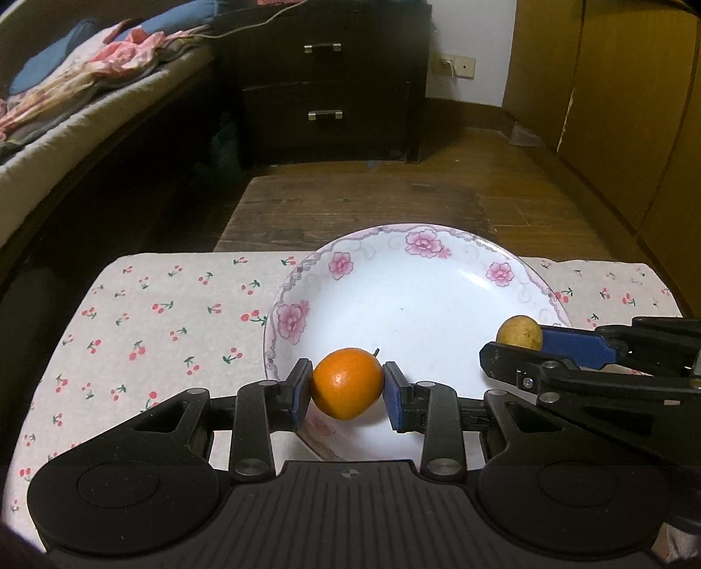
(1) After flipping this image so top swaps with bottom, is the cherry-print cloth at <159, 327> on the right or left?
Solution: left
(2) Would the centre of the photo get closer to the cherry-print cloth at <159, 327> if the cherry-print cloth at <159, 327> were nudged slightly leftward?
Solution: no
